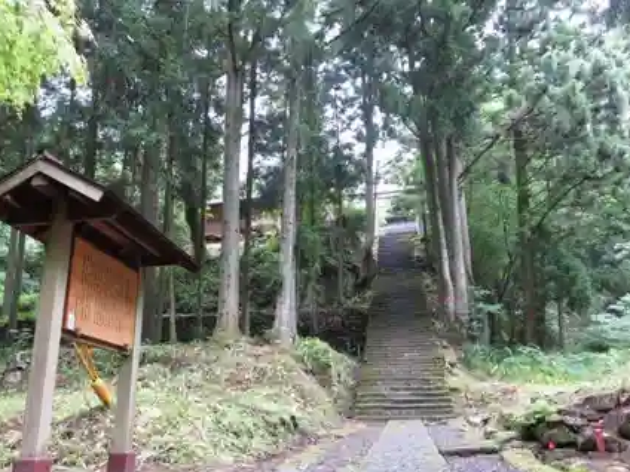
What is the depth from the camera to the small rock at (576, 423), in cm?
824.2
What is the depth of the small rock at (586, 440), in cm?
791.4
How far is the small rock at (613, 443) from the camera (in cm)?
789.5
